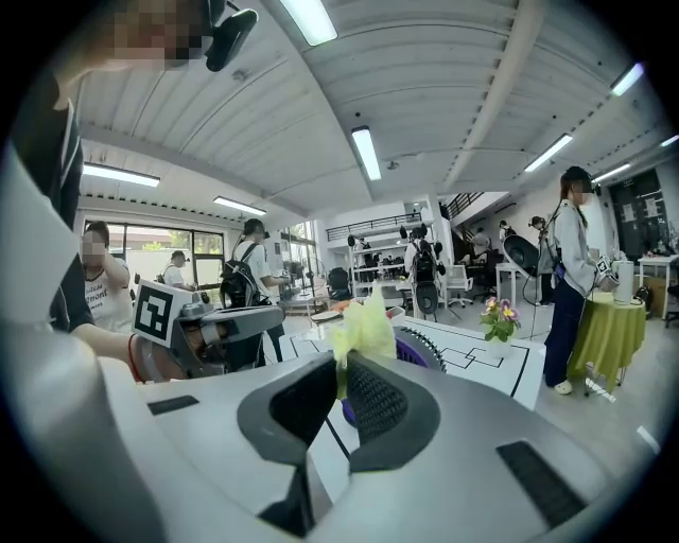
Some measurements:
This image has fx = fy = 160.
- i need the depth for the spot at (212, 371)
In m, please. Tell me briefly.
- Around 0.15 m.
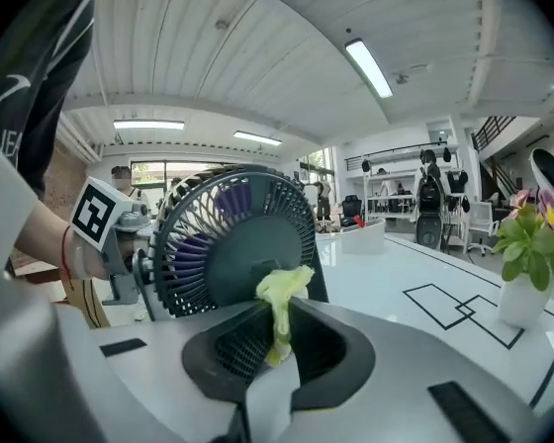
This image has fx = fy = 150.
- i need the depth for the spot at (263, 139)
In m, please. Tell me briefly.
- Around 3.09 m.
